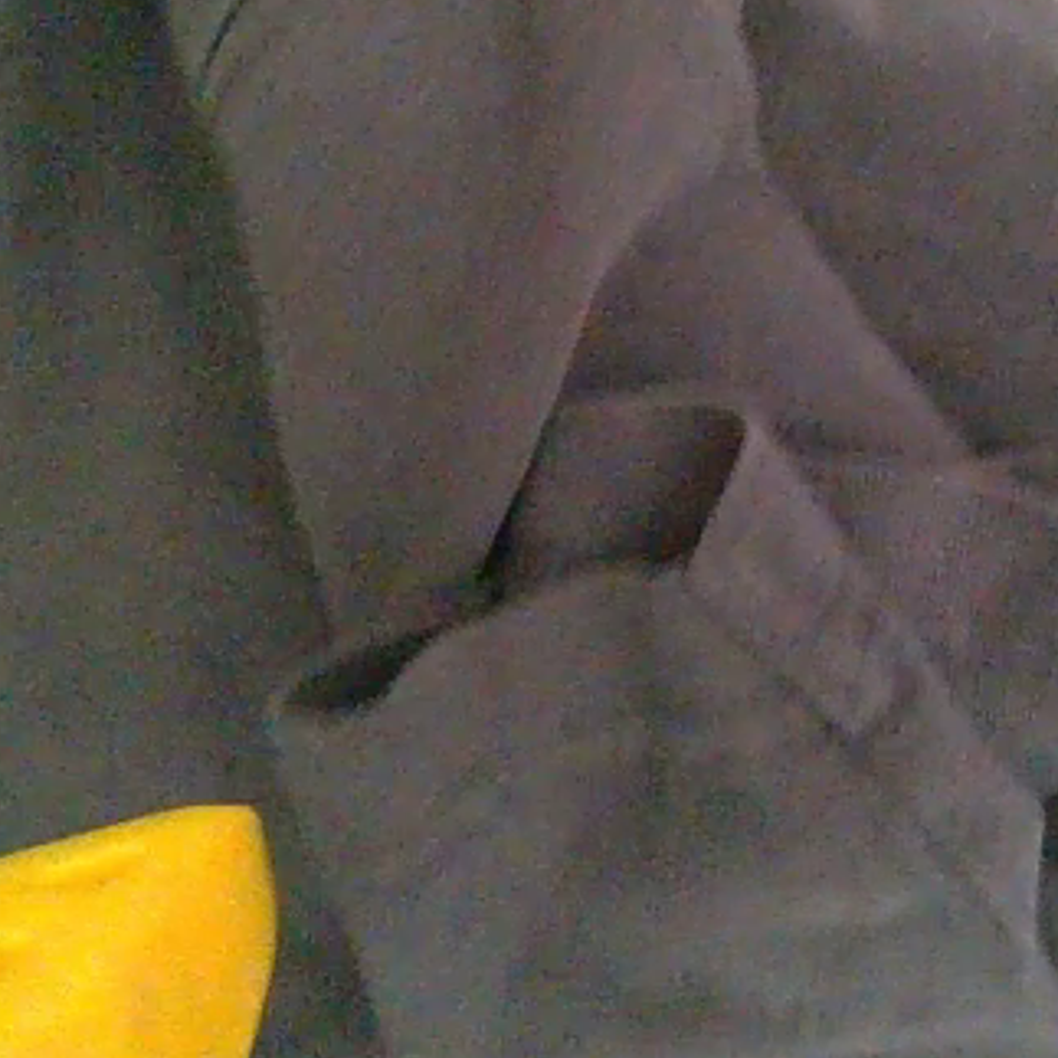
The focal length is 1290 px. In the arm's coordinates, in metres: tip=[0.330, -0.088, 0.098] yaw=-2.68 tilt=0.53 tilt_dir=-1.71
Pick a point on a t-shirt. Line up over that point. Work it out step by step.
T-shirt: pixel (515, 361)
Spot straight below the gripper: (556, 670)
Error right in the picture ~ -0.005 m
Error up in the picture ~ 0.034 m
Picture right, in the arm's axes = (cos(yaw), sin(yaw)) = (cos(-2.68), sin(-2.68)) = (-0.895, -0.445)
Picture up, in the arm's axes = (-sin(yaw), cos(yaw)) = (0.445, -0.895)
Move = error right * picture right + error up * picture up = -0.005 * (-0.895, -0.445) + 0.034 * (0.445, -0.895) = (0.020, -0.028) m
Goal = tip + move = (0.330, -0.088) + (0.020, -0.028) = (0.350, -0.116) m
Distance to move = sqrt(0.020**2 + (-0.028)**2) = 0.034 m
Lined up before moving (within 0.02 m)? 0.034 >= 0.02, so no
